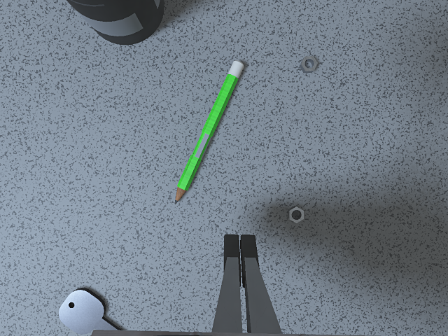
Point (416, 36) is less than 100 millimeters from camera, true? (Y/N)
N
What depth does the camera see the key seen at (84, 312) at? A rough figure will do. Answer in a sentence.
The key seen at (84, 312) is at a depth of 208 millimeters.
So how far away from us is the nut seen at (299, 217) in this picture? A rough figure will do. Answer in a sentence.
Looking through the camera, the nut seen at (299, 217) is about 211 millimeters away.
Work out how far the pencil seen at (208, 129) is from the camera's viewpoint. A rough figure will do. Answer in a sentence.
The pencil seen at (208, 129) is at a depth of 204 millimeters.
